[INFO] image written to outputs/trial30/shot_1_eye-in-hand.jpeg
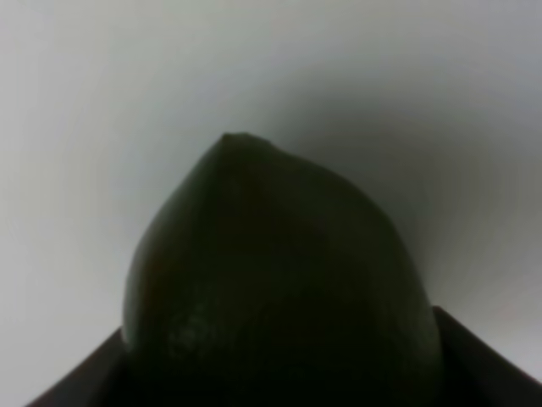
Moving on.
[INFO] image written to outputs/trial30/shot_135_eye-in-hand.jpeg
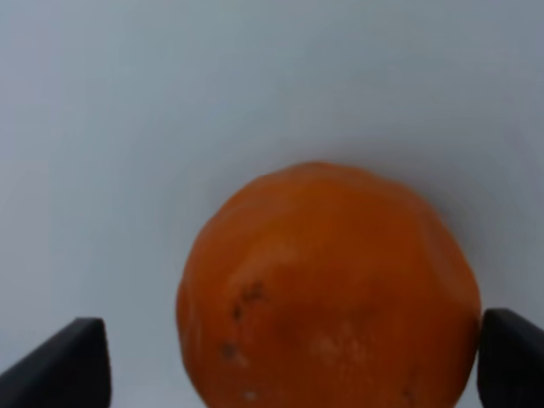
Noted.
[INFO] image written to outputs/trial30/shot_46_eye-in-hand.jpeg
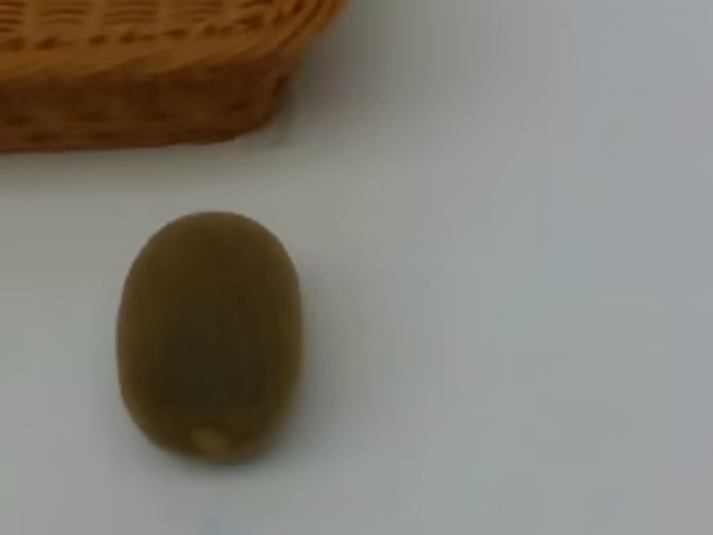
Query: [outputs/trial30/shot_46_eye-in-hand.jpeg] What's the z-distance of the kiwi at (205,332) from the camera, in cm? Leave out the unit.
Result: 44.3
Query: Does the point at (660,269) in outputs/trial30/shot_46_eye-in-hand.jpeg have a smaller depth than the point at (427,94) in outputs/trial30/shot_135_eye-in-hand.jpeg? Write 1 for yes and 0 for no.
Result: 0
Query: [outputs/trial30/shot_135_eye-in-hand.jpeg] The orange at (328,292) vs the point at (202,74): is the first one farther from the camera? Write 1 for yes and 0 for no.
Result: 0
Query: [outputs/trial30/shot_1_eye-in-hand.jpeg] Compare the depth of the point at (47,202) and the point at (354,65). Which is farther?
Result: point at (47,202)
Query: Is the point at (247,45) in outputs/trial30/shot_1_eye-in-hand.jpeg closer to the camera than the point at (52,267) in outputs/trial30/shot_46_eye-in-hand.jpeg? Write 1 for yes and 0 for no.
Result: 1
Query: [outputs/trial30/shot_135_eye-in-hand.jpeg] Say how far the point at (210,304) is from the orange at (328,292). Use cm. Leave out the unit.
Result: 2.5
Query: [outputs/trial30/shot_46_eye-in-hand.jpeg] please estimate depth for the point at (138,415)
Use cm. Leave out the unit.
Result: 44.3
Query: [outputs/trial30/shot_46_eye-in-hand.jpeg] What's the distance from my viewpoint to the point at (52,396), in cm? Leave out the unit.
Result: 48.1
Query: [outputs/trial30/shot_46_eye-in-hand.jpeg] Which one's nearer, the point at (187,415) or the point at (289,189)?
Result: point at (187,415)
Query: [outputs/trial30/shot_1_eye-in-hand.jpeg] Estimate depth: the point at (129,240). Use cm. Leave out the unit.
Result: 14.0
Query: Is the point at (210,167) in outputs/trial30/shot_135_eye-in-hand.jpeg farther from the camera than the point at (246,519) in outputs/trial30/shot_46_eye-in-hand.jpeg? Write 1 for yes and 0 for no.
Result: 0
